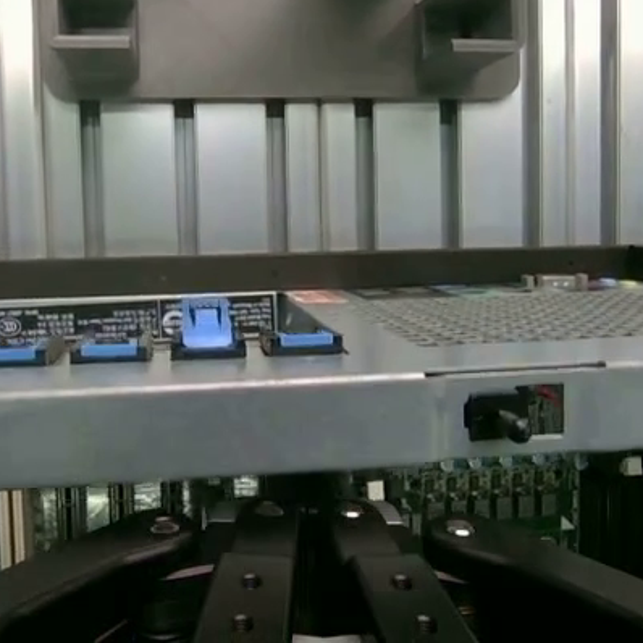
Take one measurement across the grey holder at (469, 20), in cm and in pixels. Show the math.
Real size ≈ 4.4 cm
Edges: (417, 29), (522, 29)
Size in the image = 522 - 417 = 105 px
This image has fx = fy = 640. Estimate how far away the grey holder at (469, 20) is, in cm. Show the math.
Distance = focal length * real size / size in the image = 640 * 4.4 / 105 = 26.8 cm
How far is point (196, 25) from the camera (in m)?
0.269
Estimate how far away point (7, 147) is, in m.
0.267
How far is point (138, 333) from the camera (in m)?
0.259
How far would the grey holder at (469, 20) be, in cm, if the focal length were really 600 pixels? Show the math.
Distance = focal length * real size / size in the image = 600 * 4.4 / 105 = 25.1 cm
